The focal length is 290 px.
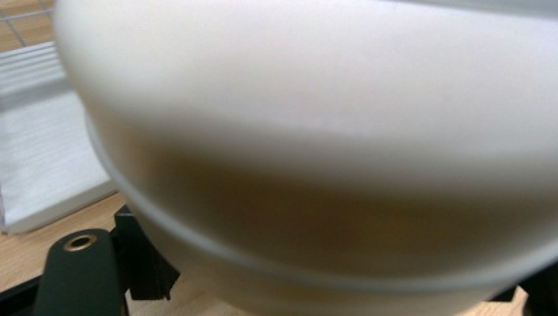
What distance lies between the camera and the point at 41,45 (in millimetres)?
213

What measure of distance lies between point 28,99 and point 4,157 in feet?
0.150

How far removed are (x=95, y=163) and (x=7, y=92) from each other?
90 millimetres

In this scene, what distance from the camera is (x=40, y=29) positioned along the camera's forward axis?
252 mm

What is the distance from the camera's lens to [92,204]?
158mm

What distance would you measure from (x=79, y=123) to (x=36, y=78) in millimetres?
58

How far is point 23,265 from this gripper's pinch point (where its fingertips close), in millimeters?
142

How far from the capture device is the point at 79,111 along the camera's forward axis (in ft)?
0.581

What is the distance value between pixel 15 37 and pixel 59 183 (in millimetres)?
188

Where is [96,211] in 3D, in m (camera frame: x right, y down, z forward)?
(-0.100, 0.029, 0.156)

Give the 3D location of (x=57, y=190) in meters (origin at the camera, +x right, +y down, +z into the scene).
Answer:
(-0.114, 0.016, 0.145)

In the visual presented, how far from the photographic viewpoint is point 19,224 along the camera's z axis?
0.446 feet

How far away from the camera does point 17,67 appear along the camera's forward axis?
0.196 meters

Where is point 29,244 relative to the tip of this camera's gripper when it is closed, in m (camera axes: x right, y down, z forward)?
(-0.135, 0.036, 0.029)

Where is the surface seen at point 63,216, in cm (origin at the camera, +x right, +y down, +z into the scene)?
(-11.4, 3.1, 15.0)

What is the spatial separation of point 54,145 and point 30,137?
0.016 m

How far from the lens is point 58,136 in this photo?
0.165 meters

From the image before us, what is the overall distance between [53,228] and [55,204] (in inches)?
0.69

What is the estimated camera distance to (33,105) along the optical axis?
0.177 metres

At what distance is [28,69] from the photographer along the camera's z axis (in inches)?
7.73
